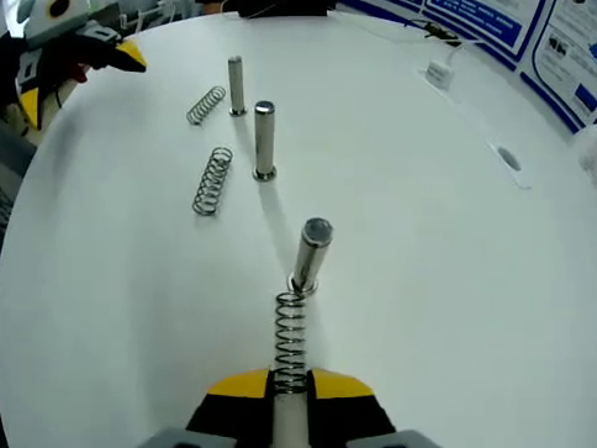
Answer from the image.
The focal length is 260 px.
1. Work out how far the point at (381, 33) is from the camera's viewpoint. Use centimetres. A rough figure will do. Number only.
49
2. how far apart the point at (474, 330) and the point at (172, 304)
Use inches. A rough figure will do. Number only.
7
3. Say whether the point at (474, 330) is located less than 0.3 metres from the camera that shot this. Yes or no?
Yes
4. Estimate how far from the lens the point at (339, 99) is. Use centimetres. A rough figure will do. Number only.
25
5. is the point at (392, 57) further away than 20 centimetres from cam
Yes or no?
Yes
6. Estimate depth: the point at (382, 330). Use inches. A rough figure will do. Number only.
5
